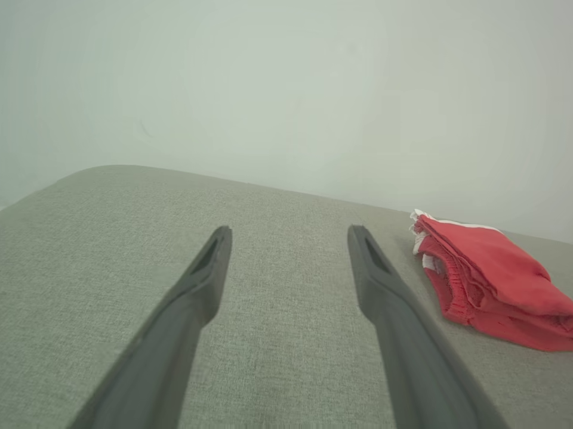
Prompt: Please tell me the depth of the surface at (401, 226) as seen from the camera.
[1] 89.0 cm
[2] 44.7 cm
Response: [2] 44.7 cm

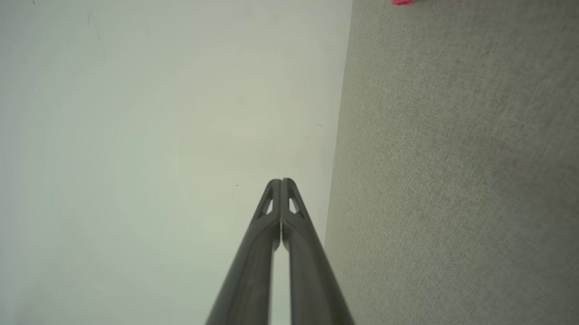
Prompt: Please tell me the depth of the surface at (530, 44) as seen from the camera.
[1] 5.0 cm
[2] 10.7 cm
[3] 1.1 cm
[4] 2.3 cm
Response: [2] 10.7 cm

